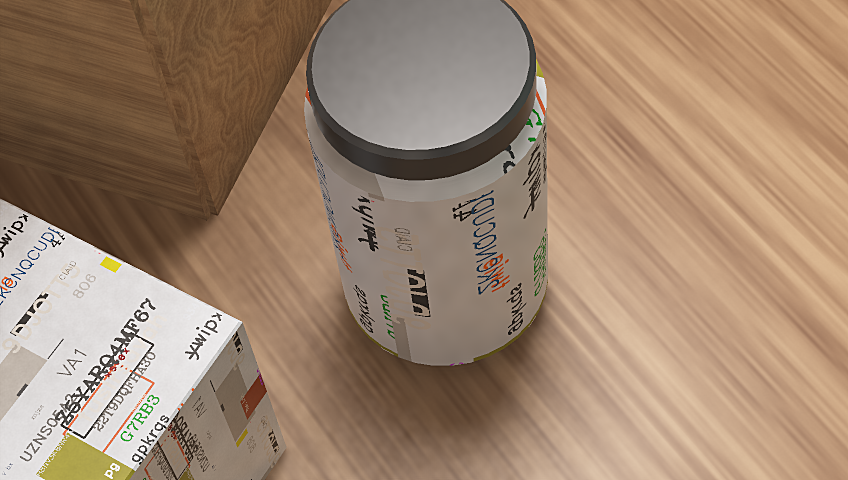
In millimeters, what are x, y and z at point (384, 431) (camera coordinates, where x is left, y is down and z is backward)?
(14, 68, -562)

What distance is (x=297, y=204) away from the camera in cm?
61.4

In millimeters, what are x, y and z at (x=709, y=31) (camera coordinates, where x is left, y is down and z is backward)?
(-116, -85, -644)

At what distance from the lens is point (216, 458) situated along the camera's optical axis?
50.8cm

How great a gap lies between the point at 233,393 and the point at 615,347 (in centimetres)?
14.9

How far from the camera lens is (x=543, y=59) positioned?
643 mm

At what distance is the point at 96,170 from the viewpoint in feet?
2.011

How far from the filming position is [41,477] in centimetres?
45.8

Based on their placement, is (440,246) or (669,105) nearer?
(440,246)

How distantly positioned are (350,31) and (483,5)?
0.136 ft

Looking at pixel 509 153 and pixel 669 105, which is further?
pixel 669 105

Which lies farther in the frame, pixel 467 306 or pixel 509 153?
pixel 467 306

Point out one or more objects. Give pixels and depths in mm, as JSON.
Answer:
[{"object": "jar", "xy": [432, 172], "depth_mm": 467}]

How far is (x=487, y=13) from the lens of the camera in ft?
1.592

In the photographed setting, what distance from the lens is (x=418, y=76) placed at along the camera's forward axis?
0.474 m

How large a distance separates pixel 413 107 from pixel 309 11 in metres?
0.190

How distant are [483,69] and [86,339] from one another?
0.145 metres

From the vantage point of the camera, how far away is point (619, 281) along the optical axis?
0.586 meters
